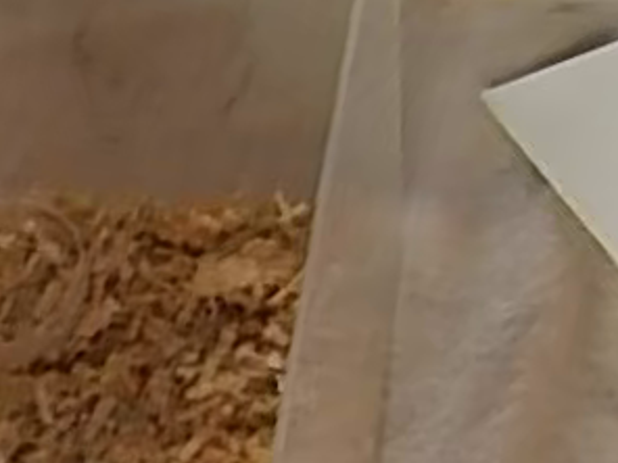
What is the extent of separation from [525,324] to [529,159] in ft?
0.22

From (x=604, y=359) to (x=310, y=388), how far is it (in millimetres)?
85

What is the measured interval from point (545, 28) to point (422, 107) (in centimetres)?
5.8

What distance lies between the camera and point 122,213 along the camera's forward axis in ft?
1.38

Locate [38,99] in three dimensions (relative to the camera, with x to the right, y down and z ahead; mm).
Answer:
(-92, -45, 478)

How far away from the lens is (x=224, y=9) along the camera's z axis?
19.42 inches

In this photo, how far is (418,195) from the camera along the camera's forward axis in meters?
0.43

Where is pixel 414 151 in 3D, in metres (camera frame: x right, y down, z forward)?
(0.033, -0.025, 0.443)

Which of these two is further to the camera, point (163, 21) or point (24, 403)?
point (163, 21)

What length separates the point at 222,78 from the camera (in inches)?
18.70

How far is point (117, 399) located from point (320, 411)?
5.8 centimetres

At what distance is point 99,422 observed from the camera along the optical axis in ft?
1.27

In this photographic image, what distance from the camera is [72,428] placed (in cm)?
38.8

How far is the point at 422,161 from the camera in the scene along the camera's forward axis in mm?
440

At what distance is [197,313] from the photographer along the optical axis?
406 millimetres

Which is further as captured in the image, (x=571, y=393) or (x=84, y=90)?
(x=84, y=90)

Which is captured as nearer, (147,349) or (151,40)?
(147,349)

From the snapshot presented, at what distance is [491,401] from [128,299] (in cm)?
10.8

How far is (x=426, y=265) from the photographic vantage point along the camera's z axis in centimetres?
42.1

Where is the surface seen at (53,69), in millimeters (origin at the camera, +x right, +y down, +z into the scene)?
(-88, -56, 483)

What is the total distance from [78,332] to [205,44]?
0.13 m
